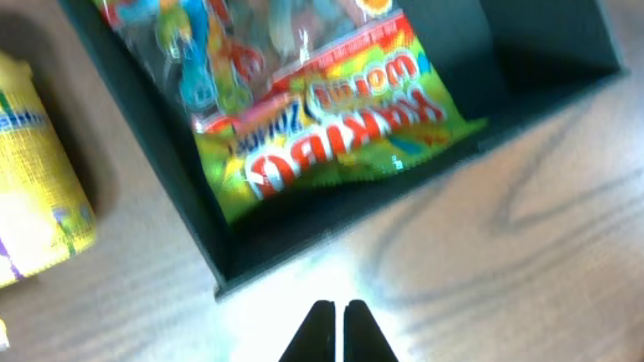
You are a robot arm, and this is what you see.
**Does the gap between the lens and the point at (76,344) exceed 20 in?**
No.

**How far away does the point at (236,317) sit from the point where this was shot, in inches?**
9.2

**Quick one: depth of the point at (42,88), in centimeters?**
20.5

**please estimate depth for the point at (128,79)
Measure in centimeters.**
17.2

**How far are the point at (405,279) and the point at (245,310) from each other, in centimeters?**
9.8

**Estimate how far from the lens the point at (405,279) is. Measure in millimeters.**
248

